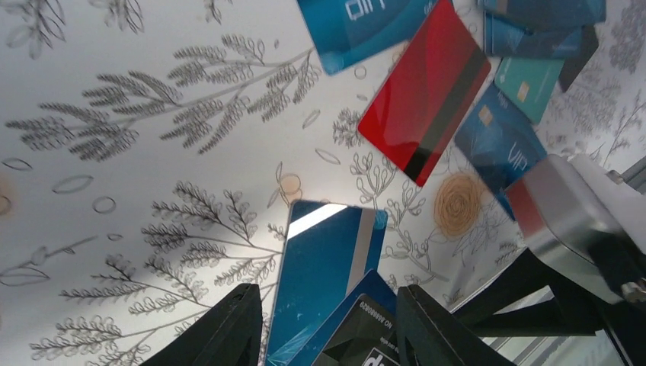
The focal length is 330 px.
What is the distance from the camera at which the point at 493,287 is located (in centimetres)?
18.1

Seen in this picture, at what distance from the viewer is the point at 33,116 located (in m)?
0.101

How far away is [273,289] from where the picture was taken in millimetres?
147

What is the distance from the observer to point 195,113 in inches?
4.83

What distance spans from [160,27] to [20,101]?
0.048 m

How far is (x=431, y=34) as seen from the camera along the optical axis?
167mm

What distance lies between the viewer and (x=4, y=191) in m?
0.101

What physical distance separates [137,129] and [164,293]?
0.062 m

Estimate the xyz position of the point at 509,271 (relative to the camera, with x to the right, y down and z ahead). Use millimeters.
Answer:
(100, 48, 178)

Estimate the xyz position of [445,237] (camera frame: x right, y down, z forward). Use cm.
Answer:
(7.1, 3.3, 19.3)

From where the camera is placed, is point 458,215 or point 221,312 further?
point 458,215

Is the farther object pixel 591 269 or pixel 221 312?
pixel 591 269

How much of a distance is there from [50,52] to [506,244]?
25.4cm

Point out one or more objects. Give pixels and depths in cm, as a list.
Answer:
- striped blue card (327, 252): 15.8 cm
- red card (425, 91): 17.1 cm

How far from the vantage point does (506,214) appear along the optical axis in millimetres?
217

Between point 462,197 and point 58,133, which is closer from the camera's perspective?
point 58,133

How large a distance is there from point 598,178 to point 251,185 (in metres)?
0.126

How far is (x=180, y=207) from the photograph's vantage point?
0.409ft
